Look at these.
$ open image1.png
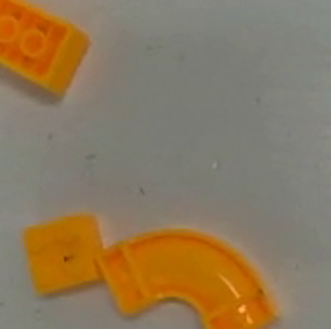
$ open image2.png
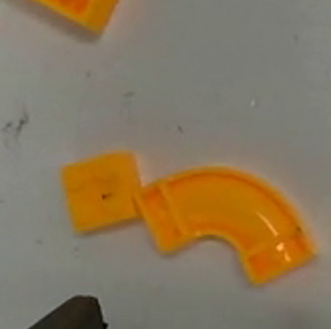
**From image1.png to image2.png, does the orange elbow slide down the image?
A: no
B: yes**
A

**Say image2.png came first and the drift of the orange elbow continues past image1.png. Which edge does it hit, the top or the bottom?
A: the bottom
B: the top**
A

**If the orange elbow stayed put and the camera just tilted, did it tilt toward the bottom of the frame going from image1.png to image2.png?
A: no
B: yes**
B

